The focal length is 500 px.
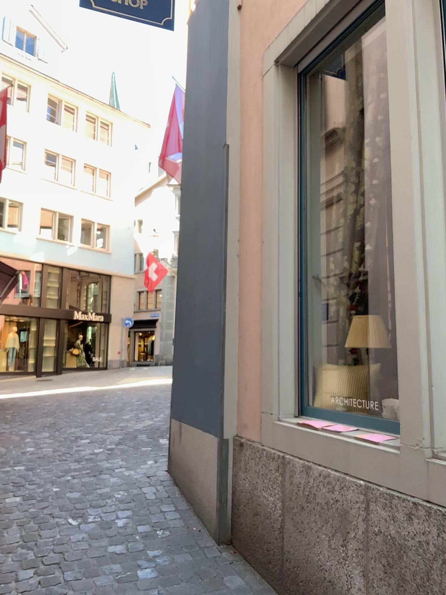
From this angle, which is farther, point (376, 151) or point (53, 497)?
point (53, 497)

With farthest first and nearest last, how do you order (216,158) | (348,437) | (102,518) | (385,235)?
(216,158)
(102,518)
(385,235)
(348,437)

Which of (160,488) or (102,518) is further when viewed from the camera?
(160,488)

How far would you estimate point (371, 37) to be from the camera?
2.65m

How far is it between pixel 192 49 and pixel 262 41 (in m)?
1.22

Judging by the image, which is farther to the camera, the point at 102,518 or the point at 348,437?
the point at 102,518

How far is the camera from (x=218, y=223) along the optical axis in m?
3.37

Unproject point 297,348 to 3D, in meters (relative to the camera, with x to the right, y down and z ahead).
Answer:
(0.39, 0.28, 2.70)

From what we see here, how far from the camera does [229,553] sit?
111 inches

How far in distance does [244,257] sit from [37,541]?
6.63ft

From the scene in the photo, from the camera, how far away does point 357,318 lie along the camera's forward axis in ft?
8.14

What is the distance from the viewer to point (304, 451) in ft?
7.72

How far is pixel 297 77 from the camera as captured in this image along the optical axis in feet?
9.54

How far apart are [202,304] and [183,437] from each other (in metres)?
0.96

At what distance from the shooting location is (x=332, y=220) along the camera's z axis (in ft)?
9.77

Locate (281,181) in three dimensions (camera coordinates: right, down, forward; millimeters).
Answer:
(325, -651, 2859)

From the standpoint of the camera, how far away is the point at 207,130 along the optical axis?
3684 mm

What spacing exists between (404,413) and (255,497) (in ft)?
4.05

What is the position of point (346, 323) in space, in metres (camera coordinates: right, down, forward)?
(0.69, 0.15, 2.85)

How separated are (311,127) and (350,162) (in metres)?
0.32

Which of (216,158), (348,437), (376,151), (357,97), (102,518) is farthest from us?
(216,158)

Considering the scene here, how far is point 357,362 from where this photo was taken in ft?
8.76

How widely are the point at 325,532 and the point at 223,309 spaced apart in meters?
1.46
